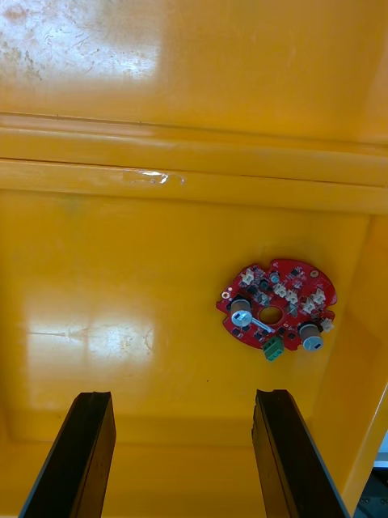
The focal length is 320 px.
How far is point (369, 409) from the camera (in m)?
0.232
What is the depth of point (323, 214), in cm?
23.5
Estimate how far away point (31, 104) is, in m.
0.202
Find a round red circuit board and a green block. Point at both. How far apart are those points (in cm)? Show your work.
Round red circuit board: pixel (297, 292), depth ≈ 24.5 cm
Green block: pixel (274, 348), depth ≈ 26.2 cm
Difference across the image ≈ 5.0 cm
Depth difference = 26.2 - 24.5 = 1.7 cm
Total distance = √(difference across the image² + depth difference²) = √(5.0² + 1.7²) = 5.3 cm
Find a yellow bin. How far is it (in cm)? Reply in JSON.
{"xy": [129, 173], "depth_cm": 15.9}
